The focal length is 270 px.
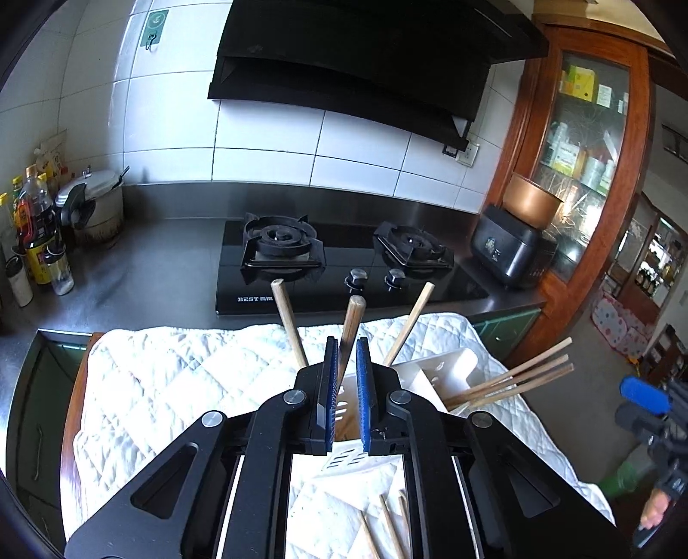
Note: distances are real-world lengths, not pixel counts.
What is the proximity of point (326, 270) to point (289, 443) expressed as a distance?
59.4 cm

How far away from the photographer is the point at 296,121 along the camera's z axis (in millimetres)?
707

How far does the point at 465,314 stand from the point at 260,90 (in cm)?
82.1

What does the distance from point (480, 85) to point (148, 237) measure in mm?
1214

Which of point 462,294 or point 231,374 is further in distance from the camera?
point 462,294

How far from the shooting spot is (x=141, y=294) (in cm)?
42.7

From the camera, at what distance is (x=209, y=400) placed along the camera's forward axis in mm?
288

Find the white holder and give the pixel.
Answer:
[434,374]

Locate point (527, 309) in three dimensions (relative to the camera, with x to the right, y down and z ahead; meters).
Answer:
(0.650, 0.114, 0.790)

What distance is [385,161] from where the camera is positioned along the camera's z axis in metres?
0.884

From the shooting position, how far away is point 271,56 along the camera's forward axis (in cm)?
49.3

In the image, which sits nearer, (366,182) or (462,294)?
(462,294)

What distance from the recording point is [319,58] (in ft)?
1.755

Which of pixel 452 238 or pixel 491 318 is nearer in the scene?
pixel 491 318

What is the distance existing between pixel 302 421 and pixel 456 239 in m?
1.148

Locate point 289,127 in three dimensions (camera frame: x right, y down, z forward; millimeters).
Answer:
(-178, -467, 713)

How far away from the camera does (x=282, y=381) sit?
34.8 cm

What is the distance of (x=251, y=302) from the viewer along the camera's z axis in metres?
0.494
